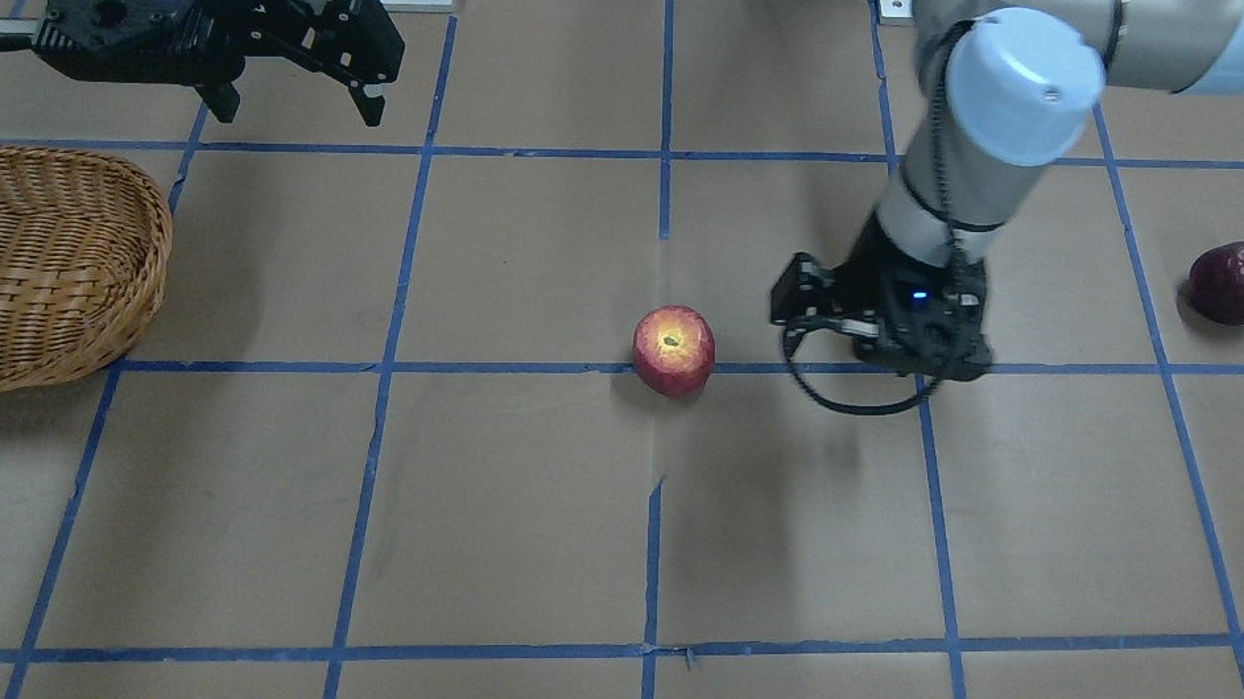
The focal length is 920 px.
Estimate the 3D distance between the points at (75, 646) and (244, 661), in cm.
13.1
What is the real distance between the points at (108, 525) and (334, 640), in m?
0.220
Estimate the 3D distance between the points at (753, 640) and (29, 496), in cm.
61.4
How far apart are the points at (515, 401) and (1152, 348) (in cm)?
60.4
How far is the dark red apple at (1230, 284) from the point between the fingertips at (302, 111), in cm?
78.8
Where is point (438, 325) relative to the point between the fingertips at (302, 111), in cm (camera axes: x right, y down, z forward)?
-0.8, 16.3, 28.8
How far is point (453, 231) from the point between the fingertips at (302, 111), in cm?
34.5
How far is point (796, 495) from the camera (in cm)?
80.1
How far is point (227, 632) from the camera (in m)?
0.723
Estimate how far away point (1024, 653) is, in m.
0.745
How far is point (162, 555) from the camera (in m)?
0.752
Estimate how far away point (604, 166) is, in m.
0.956
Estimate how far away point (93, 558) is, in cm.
74.5
